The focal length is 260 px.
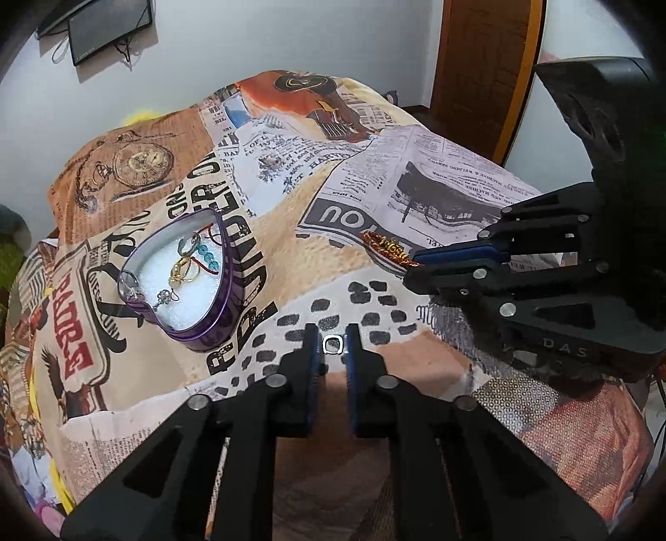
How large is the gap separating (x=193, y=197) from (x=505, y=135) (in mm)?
1262

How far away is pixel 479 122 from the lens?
143.0 cm

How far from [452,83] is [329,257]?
82.65 inches

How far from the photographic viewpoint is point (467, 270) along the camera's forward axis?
0.118 metres

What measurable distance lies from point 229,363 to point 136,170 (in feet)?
1.414

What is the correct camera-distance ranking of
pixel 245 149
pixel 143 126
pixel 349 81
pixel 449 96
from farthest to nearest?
pixel 449 96
pixel 349 81
pixel 143 126
pixel 245 149

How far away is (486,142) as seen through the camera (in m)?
1.468

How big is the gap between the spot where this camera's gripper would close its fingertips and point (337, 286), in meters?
0.026

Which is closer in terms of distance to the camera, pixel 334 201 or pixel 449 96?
pixel 334 201

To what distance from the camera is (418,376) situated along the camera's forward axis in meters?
0.105

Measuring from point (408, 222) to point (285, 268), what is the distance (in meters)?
0.095

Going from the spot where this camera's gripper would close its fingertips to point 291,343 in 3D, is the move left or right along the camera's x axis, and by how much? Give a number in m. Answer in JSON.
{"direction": "left", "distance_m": 0.021}

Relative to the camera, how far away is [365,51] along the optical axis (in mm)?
1208

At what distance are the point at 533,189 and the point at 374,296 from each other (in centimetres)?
27.7

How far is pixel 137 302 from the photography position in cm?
14.1

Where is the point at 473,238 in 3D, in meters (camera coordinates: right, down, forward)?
(0.103, -0.022, 0.168)

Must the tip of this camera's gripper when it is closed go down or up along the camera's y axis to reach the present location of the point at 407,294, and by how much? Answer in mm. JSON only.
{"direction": "up", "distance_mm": 20}

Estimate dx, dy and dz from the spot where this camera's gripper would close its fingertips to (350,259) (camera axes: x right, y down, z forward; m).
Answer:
(0.010, -0.040, 0.019)

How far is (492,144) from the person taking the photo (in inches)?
56.20

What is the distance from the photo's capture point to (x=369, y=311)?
13.1 centimetres

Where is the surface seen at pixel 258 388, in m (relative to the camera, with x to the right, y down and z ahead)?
(-0.024, 0.039, 0.074)

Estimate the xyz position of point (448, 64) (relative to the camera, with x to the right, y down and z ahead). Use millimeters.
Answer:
(872, -1546, 1331)

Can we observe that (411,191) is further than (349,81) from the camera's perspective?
No

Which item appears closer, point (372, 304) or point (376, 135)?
point (372, 304)

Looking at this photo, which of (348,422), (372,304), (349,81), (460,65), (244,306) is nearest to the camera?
(348,422)

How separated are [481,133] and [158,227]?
2027 mm

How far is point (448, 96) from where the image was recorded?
60.19 inches
